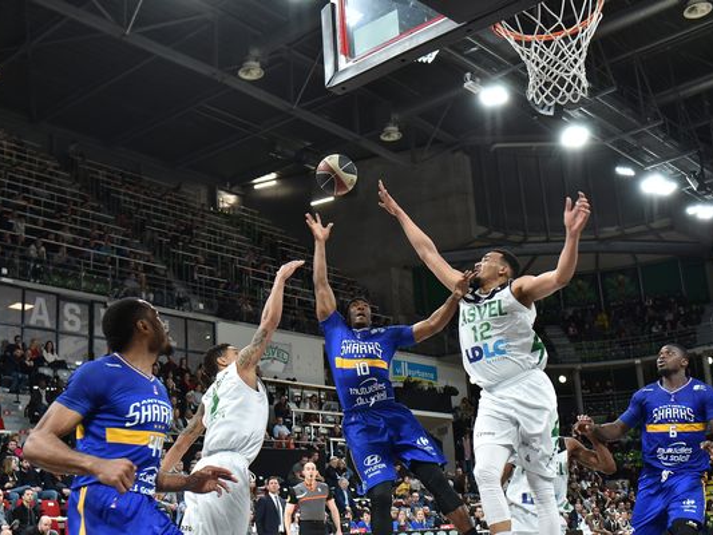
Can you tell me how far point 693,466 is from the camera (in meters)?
7.93

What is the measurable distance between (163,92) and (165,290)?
279 inches

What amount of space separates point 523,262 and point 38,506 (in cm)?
2609

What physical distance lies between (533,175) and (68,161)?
57.9 feet

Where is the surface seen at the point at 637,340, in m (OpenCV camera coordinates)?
(11.66, 3.03, 38.39)

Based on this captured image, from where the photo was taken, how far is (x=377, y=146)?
104ft

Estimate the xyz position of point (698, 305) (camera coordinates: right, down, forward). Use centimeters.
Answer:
(1462, 163, 3950)

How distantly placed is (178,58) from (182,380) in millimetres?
8431

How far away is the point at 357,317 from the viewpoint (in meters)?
8.00

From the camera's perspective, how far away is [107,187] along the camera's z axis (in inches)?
1162

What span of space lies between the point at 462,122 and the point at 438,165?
227 centimetres

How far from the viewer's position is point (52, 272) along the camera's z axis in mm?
23187

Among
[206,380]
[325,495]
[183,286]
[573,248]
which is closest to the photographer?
[573,248]

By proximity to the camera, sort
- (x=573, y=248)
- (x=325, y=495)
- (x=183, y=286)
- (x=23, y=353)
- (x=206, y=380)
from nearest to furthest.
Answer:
(x=573, y=248), (x=325, y=495), (x=23, y=353), (x=206, y=380), (x=183, y=286)

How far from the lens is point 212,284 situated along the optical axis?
2935 cm

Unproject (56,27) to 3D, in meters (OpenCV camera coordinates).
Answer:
(-8.09, -6.48, 24.70)

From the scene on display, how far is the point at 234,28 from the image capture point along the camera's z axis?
26.2 metres

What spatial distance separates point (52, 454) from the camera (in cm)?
386

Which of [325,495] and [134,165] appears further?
[134,165]

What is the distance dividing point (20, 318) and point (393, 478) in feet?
59.8

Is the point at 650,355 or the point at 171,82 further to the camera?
the point at 650,355

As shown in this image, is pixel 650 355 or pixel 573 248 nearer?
pixel 573 248

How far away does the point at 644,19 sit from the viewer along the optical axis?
2298cm
